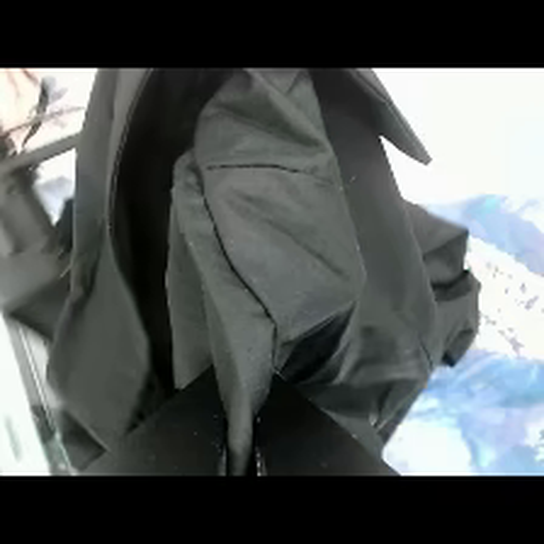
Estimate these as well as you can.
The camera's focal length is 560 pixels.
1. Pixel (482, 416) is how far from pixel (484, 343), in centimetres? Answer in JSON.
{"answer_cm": 6.2}
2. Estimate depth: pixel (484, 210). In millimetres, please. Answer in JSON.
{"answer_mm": 510}
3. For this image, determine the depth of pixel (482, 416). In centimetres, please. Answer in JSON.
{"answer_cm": 40.5}
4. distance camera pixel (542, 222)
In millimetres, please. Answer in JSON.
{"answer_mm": 491}
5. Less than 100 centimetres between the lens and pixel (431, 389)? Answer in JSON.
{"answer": true}
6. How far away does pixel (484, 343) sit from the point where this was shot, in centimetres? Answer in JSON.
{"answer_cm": 43.7}
